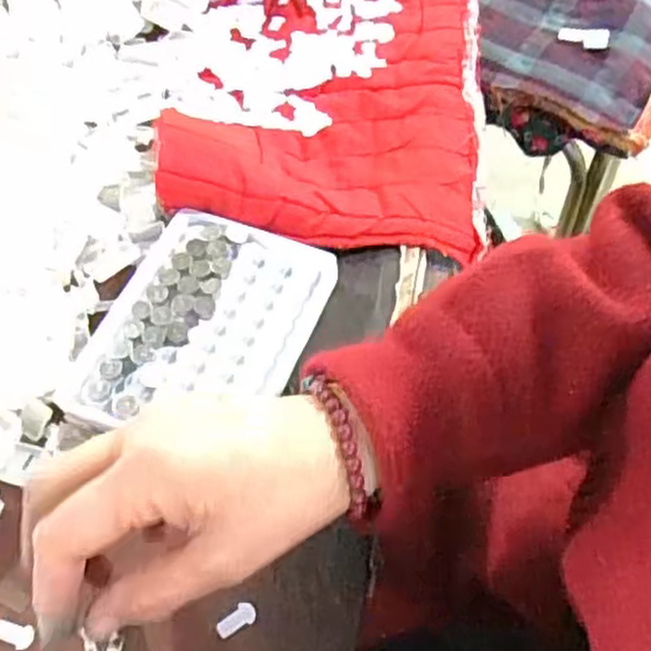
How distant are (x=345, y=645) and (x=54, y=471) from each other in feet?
0.48

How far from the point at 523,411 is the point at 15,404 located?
242mm

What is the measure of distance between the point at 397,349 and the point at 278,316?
0.11m

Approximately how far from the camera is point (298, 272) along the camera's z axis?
403mm

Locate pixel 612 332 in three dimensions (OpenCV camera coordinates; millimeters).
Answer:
(113, 3, 290)

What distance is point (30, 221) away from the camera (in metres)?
0.42

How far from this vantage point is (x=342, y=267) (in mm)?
426

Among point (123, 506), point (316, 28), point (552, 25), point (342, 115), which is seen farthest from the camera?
point (552, 25)

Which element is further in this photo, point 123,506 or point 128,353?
point 128,353

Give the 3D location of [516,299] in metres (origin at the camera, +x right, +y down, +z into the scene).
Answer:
(0.075, -0.010, 0.290)

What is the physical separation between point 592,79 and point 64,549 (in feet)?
2.57

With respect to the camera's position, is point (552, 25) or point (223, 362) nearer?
point (223, 362)

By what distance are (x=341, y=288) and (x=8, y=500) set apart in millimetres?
196

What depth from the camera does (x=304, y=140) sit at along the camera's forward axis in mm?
468

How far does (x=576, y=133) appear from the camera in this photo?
32.42 inches

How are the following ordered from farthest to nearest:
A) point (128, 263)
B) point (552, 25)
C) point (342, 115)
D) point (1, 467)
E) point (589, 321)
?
point (552, 25)
point (342, 115)
point (128, 263)
point (1, 467)
point (589, 321)

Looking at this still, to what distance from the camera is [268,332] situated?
0.39 metres

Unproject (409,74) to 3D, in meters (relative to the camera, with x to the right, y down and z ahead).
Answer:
(0.056, -0.167, 0.497)

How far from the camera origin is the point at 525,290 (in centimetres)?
29.3

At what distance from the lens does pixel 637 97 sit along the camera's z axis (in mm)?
838

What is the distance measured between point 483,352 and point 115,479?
0.14m

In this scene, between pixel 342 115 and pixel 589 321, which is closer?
pixel 589 321

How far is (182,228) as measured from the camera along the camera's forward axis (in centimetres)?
42.0
